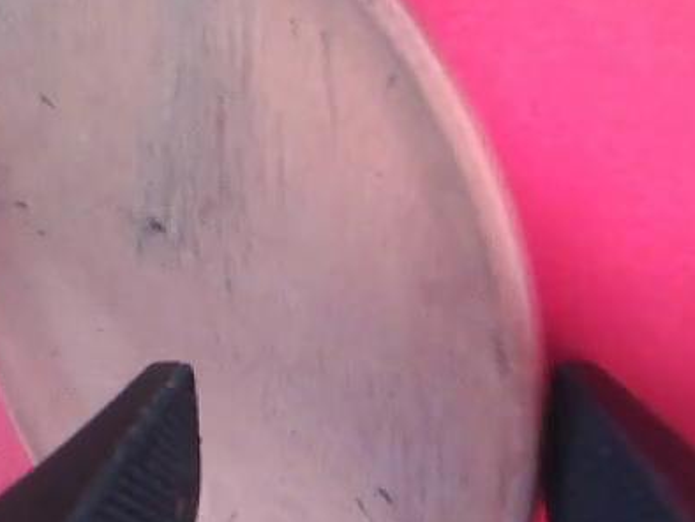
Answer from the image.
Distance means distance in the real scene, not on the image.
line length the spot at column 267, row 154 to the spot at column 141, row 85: 3 centimeters
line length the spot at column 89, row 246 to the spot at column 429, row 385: 8 centimeters
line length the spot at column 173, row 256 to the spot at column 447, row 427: 6 centimeters
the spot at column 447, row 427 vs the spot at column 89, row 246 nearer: The spot at column 447, row 427
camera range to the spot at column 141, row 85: 15 centimeters
